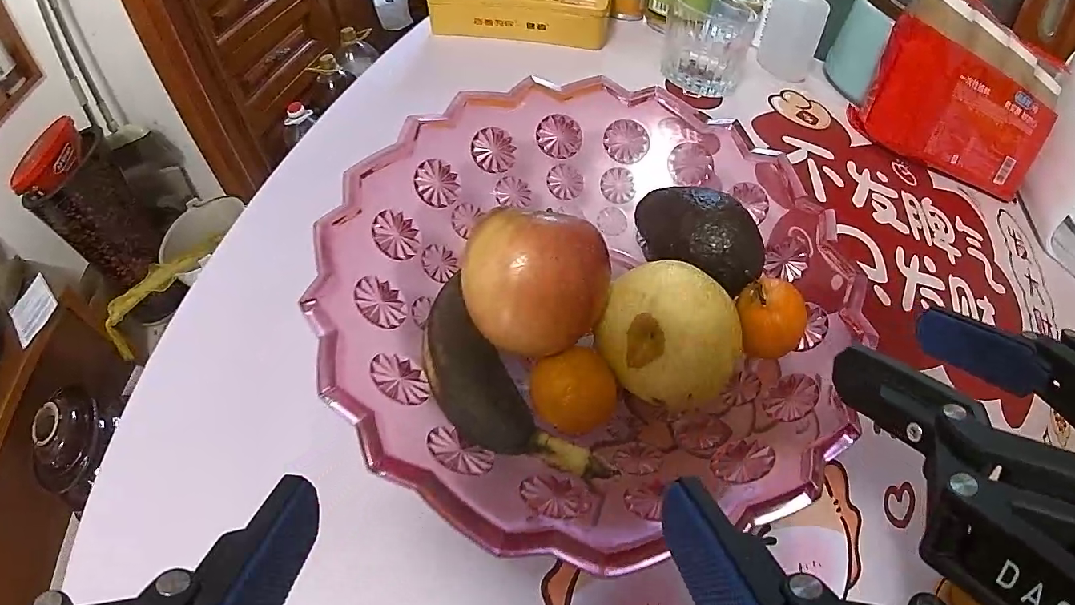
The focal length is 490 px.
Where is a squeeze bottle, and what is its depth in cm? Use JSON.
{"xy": [796, 14], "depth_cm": 32.8}
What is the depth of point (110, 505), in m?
0.23
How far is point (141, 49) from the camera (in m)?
0.72
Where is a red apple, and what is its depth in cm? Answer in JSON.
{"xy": [536, 282], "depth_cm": 18.9}
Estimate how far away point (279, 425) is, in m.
0.25
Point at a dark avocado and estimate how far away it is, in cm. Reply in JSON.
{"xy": [700, 238], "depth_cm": 22.0}
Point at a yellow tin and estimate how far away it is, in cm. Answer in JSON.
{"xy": [520, 10], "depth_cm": 39.5}
